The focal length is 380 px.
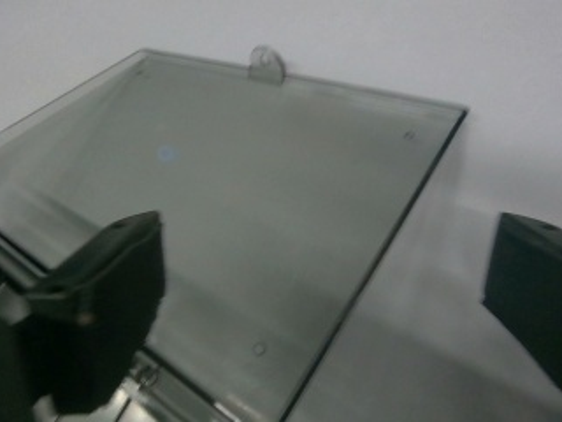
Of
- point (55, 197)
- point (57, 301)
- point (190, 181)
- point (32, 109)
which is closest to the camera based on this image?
point (57, 301)

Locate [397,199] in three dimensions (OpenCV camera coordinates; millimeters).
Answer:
(41, -4, 132)

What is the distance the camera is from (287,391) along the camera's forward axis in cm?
11.6

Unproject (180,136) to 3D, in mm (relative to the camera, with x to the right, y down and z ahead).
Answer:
(-48, -36, 183)

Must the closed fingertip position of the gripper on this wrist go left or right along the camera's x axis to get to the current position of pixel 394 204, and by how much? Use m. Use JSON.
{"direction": "right", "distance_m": 0.029}

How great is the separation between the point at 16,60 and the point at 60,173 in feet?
0.47

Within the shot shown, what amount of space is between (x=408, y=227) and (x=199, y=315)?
7.9cm

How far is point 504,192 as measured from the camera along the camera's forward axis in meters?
0.12

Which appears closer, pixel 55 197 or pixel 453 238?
pixel 453 238

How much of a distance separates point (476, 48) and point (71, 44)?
0.834 feet

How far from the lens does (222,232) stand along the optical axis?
150 millimetres

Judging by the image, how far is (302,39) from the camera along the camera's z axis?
0.611 feet

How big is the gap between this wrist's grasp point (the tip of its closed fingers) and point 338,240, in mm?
23

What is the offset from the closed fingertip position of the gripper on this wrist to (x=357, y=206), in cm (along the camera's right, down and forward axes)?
(1.7, -0.8, 2.3)

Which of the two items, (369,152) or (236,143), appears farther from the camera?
(236,143)

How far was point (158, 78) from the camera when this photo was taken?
0.21 m

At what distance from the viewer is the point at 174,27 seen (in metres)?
0.23

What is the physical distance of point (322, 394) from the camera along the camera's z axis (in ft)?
0.37

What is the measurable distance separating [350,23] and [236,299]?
0.14 metres

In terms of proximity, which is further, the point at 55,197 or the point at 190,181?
the point at 55,197

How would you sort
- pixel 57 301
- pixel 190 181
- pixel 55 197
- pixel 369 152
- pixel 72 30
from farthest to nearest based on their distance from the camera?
pixel 72 30 > pixel 55 197 > pixel 190 181 > pixel 369 152 > pixel 57 301

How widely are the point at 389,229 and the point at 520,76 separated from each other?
0.08 metres

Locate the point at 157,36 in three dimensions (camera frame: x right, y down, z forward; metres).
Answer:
(-0.075, -0.106, 0.232)

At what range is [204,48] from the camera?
0.686ft

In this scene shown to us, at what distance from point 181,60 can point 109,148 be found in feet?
0.20

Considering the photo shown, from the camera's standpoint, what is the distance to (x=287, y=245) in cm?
13.8

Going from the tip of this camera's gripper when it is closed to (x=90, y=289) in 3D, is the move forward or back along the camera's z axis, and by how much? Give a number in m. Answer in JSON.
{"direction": "back", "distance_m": 0.052}
